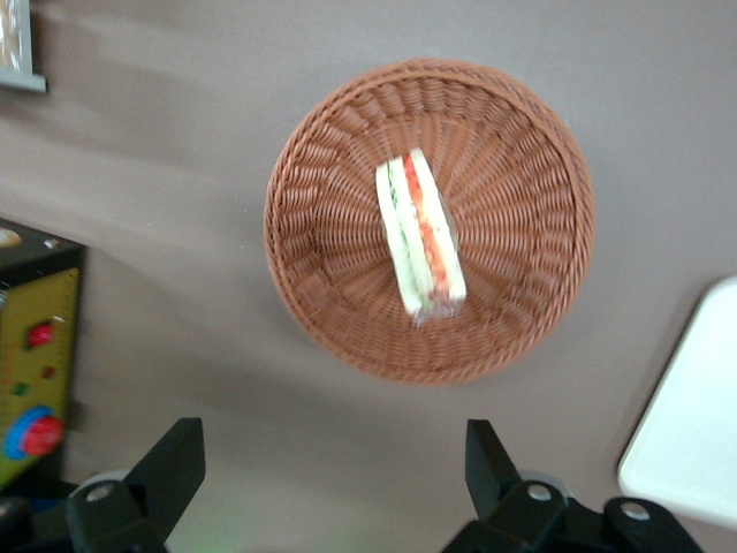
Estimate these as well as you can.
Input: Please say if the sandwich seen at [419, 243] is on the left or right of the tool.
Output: right
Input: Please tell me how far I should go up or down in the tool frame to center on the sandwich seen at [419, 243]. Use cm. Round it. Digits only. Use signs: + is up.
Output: +5
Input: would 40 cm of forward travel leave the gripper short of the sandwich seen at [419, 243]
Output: no
